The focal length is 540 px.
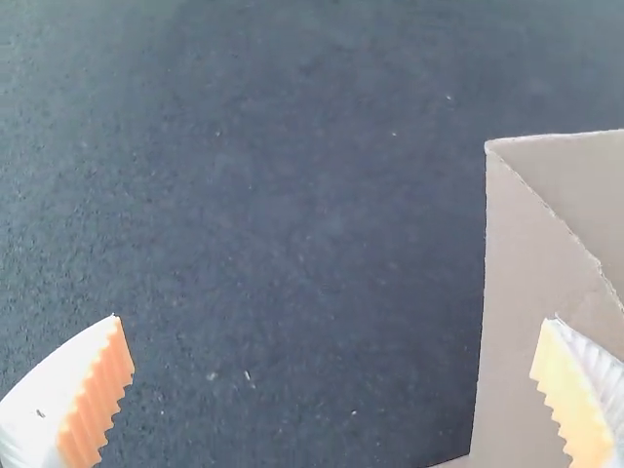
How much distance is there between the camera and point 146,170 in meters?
0.333

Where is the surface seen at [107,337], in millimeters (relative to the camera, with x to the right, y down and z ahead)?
(-54, 22, 115)

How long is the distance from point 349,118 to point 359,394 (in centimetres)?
18.7

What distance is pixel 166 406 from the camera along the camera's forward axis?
0.271 m

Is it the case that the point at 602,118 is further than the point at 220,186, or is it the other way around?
the point at 602,118

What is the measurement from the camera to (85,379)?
100 millimetres

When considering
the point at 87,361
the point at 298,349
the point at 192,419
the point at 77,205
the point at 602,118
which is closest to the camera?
the point at 87,361

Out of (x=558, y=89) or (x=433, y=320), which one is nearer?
(x=433, y=320)

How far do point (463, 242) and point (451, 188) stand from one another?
1.55 inches

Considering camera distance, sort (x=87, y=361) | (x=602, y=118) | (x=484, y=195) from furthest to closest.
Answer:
(x=602, y=118), (x=484, y=195), (x=87, y=361)

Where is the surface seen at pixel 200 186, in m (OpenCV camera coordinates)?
(-0.086, -0.036, 0.331)

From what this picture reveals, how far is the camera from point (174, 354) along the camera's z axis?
0.931 feet

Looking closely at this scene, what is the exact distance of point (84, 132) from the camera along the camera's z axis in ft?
1.121

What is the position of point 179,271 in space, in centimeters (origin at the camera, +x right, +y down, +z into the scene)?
(-9.2, 1.6, 30.5)

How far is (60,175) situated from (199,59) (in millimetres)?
138

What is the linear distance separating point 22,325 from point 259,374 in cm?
15.5

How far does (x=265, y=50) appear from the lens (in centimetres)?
38.8

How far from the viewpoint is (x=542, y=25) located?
1.457 ft

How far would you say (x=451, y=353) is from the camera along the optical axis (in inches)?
11.82

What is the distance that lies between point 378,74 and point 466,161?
0.095 metres

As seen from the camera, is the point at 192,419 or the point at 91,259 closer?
the point at 192,419

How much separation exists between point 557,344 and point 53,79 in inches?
16.08

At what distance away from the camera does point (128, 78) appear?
36.6 centimetres
